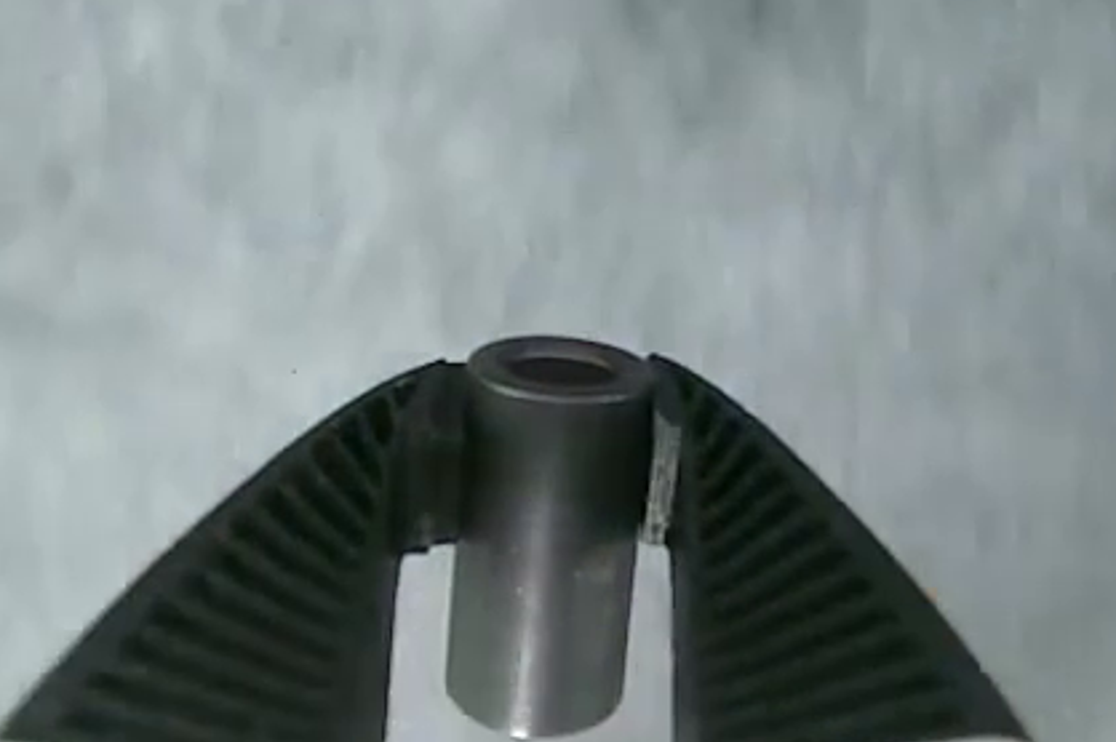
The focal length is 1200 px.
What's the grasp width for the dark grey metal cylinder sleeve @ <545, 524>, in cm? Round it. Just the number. 2
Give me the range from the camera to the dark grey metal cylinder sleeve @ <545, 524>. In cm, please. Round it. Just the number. 12
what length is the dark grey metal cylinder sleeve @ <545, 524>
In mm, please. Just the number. 40
